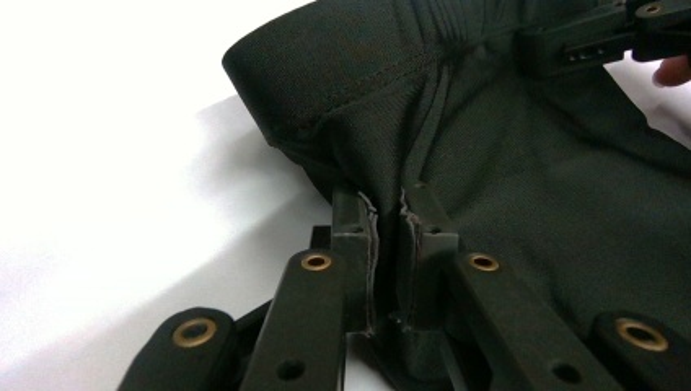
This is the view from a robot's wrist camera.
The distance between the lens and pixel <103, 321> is 10.3 centimetres.
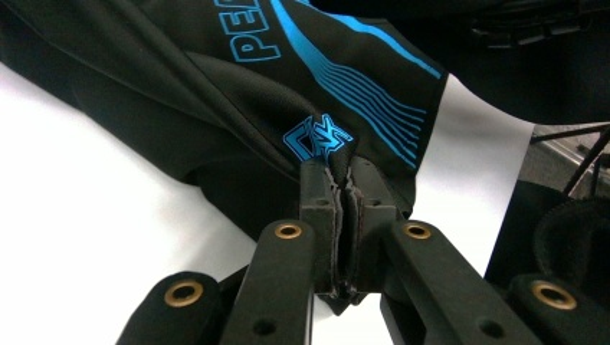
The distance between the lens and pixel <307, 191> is 8.8 centimetres.
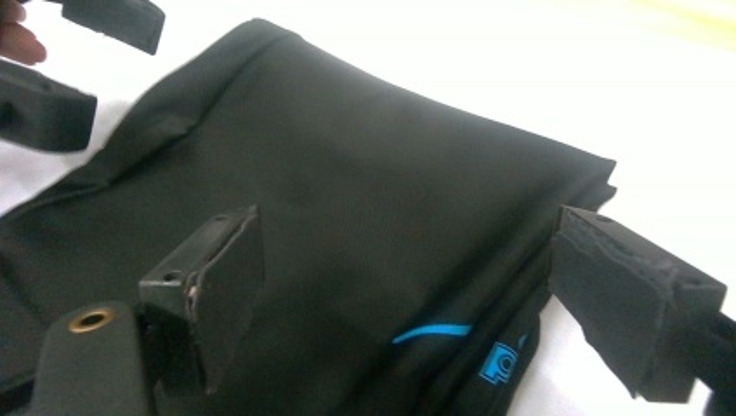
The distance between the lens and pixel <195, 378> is 6.0 centimetres.
